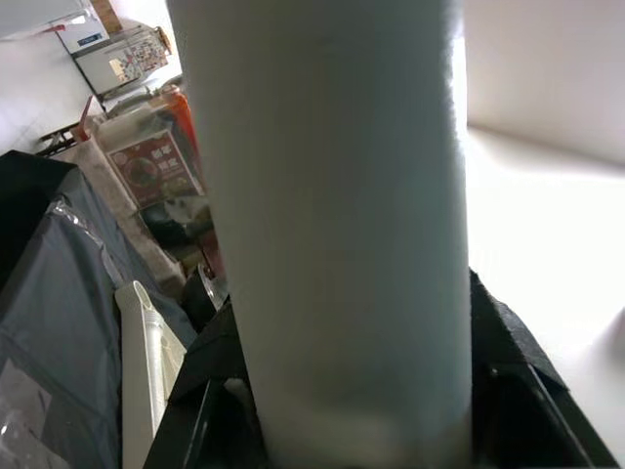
> What depth does the camera see the surface at (125, 215) at, in m? Roughly is fine. Format: JSON
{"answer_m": 1.22}
> Along the viewing direction, how far away is the surface at (163, 382), in m? Roughly is fine. Format: JSON
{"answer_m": 0.56}
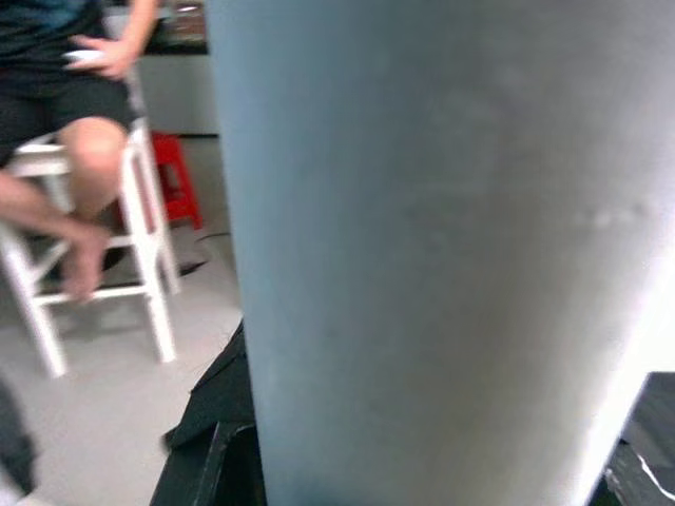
> What depth does the camera see the surface at (413, 216) at, in m? Roughly is fine. Format: JSON
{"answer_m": 0.04}
> Along the viewing direction, how far away is the surface at (501, 382), in m? Roughly is fine. Format: JSON
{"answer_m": 0.05}
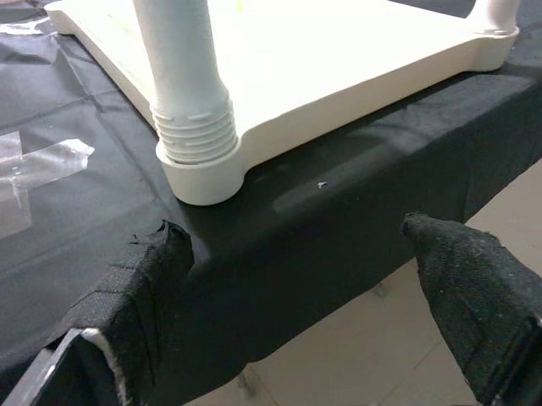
> What depth does the camera see the surface at (384, 184) at, in m? Roughly is fine. Format: JSON
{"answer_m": 0.23}
> Along the viewing direction, how far away is the socket at (200, 160), in m? Roughly is fine. Format: JSON
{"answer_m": 0.18}
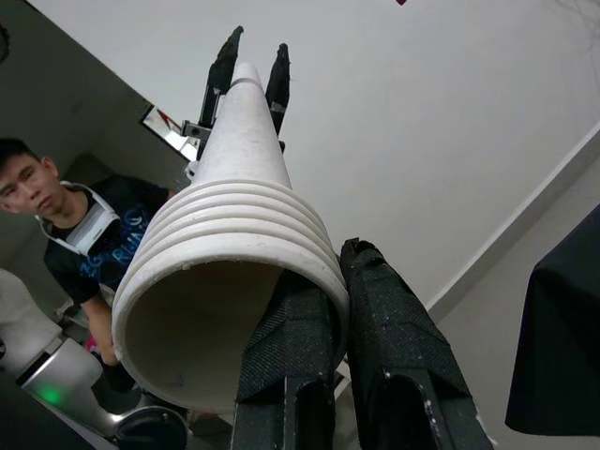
> What depth does the camera see the person at (65, 226) at, in m? Roughly is fine. Format: JSON
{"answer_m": 1.12}
> Along the viewing direction, how far away is the surface at (181, 383), in m? Roughly is fine. Format: JSON
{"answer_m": 0.08}
